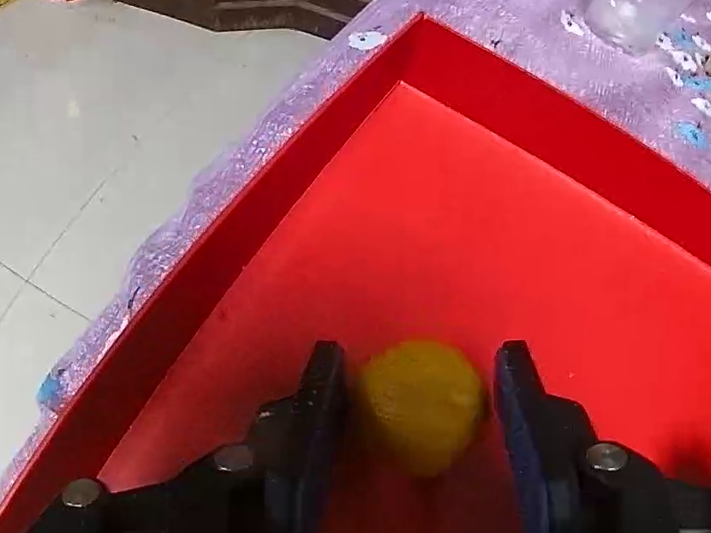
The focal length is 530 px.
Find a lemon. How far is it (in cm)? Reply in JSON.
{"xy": [421, 404], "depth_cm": 10.5}
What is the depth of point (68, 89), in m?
1.12
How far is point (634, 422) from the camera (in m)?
0.15
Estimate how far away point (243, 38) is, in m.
1.39
